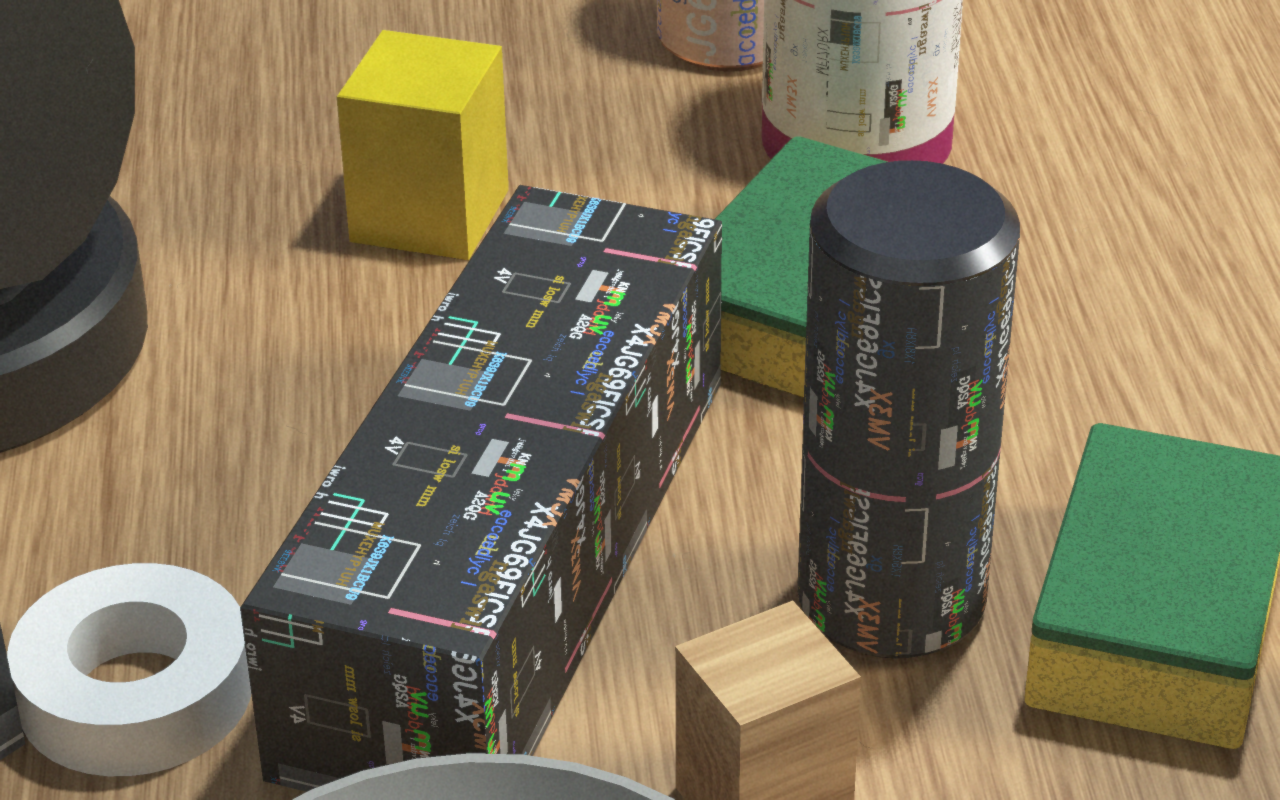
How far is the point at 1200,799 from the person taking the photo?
2.357 ft

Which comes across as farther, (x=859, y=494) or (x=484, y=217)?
(x=484, y=217)

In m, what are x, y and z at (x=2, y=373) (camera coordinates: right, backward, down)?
(-0.188, -0.816, -0.008)

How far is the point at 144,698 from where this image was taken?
725 millimetres

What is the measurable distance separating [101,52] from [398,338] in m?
0.132

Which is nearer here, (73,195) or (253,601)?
(253,601)

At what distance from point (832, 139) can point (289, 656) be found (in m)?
0.323

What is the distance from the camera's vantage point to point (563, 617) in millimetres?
735

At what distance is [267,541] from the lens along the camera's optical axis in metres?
0.803

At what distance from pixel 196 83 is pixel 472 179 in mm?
153

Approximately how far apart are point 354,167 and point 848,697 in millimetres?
302

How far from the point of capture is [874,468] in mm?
717

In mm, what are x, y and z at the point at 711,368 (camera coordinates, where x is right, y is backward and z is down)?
(22, -843, -10)

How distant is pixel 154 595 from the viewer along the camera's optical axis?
756 millimetres

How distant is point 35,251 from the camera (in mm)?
816

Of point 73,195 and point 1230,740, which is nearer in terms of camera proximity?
point 1230,740

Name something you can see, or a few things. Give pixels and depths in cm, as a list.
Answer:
- can (904, 404): 70.2 cm

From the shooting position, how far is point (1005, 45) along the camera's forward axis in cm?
102.0
